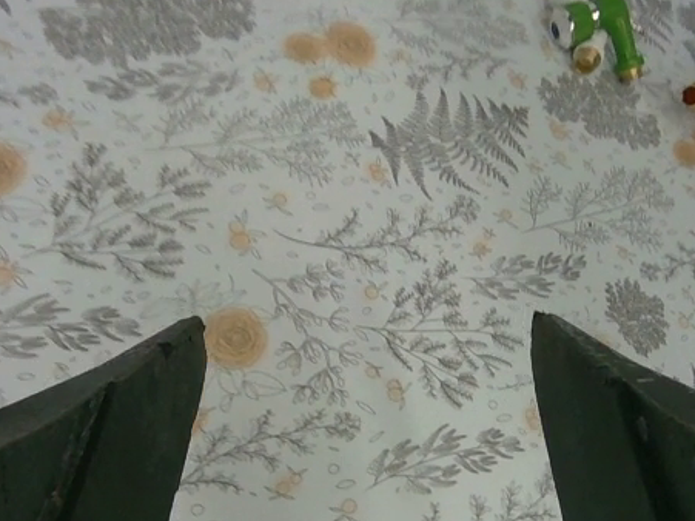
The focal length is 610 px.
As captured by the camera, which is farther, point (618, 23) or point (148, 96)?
point (618, 23)

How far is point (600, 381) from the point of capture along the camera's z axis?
3.99 inches

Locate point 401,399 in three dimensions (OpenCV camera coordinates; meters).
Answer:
(0.035, 0.089, 0.385)

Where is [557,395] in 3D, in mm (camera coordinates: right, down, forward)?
(45, 29, 126)

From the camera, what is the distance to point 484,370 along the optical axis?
0.409 m

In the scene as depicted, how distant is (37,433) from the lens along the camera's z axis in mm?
81

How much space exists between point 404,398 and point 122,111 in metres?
0.268

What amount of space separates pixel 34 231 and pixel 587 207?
0.407m

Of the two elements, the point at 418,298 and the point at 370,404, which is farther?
the point at 418,298

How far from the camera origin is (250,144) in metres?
0.430

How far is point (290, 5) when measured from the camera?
49.1cm

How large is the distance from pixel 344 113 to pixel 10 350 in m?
0.275

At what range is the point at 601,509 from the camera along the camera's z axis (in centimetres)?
10.2

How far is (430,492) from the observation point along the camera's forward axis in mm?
367

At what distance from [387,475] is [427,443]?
33 millimetres

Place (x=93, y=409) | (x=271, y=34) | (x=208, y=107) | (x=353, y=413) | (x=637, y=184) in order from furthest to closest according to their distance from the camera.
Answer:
(x=637, y=184) → (x=271, y=34) → (x=208, y=107) → (x=353, y=413) → (x=93, y=409)

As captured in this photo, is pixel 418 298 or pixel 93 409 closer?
pixel 93 409

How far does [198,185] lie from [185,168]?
0.015m

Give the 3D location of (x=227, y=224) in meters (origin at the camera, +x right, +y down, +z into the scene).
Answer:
(-0.078, -0.024, 0.400)

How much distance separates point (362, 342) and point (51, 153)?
232 mm

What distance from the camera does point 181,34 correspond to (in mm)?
451

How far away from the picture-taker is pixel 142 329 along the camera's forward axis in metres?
0.360

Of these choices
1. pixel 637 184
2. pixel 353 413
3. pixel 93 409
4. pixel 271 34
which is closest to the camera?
pixel 93 409
